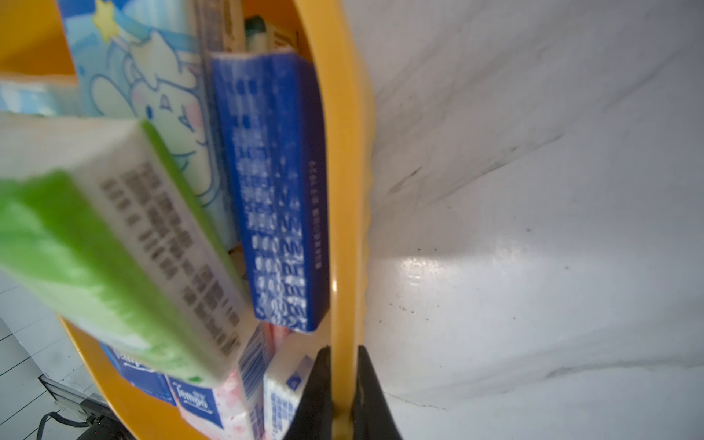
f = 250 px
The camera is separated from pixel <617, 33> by 7cm.
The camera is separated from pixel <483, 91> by 8cm.
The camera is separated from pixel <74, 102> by 8cm.
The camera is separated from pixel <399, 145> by 10cm.
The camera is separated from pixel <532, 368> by 11cm.
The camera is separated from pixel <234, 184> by 7cm.
